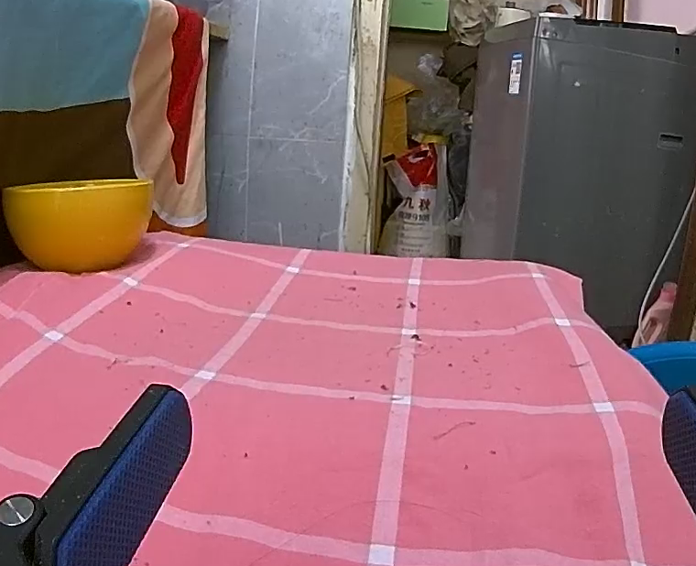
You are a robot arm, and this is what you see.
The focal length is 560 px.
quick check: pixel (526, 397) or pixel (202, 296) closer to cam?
pixel (526, 397)

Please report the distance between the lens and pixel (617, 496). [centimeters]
21.2

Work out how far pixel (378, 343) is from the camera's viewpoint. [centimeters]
35.6

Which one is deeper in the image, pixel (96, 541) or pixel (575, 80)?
pixel (575, 80)

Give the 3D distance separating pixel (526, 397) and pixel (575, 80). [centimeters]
109.3

